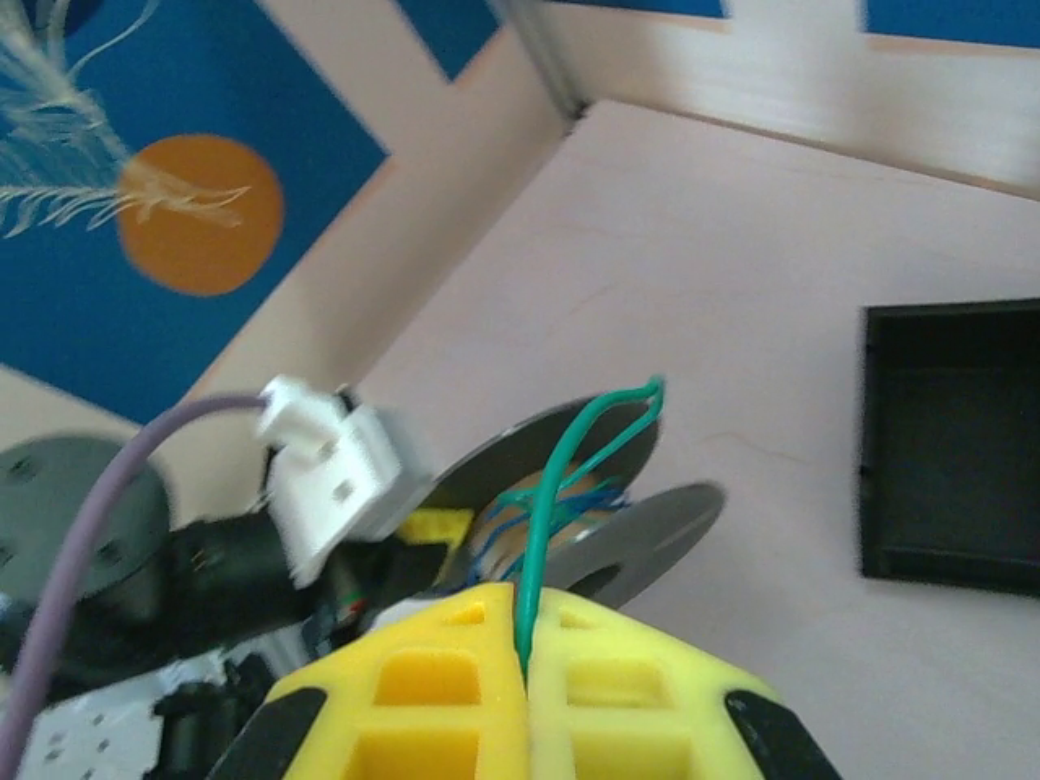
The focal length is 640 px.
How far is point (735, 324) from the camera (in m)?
0.578
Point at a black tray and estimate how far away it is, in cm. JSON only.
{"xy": [951, 372], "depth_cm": 47.4}
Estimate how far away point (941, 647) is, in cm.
40.6
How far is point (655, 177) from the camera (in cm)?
70.5
